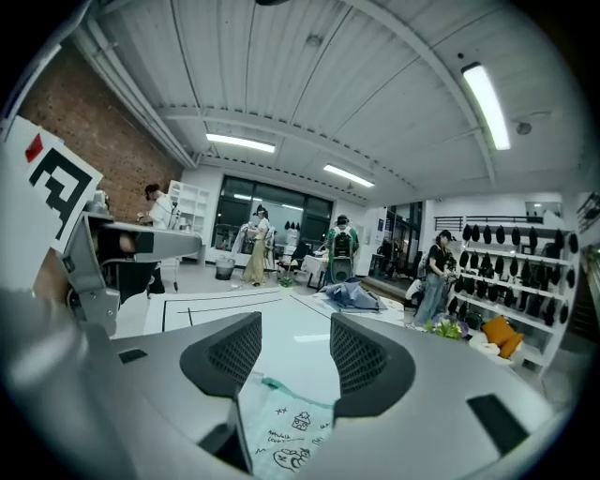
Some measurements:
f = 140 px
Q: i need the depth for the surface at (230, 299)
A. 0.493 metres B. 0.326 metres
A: A.
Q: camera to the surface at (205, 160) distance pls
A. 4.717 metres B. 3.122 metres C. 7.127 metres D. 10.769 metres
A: B.
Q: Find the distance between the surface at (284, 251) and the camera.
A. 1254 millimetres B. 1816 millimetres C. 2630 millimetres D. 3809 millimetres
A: D.
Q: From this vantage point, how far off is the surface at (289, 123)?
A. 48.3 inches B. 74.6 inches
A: B.
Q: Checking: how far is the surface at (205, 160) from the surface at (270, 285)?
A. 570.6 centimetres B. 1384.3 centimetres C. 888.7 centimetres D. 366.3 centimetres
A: D.
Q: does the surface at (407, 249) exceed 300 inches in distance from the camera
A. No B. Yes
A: A.
